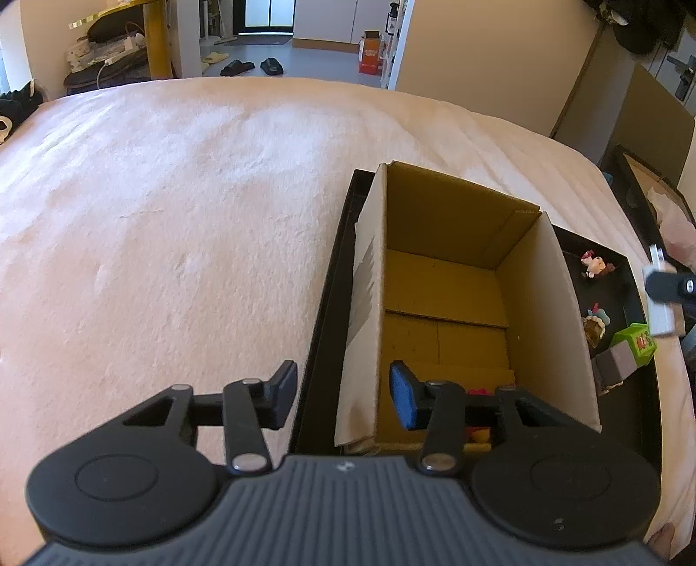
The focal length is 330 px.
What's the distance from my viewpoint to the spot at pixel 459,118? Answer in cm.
approximately 56.9cm
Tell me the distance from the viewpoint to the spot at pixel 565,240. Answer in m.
approximately 0.353m
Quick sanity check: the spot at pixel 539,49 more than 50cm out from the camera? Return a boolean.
true
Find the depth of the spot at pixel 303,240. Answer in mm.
approximately 318mm
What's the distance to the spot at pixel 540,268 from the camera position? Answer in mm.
approximately 243mm
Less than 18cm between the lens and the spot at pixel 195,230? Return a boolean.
false
